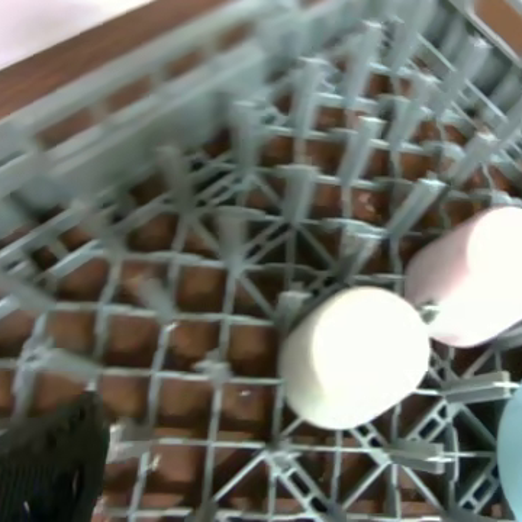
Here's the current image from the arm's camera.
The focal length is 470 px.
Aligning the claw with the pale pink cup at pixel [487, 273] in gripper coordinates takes 8.2 centimetres to the right and 3.9 centimetres down.
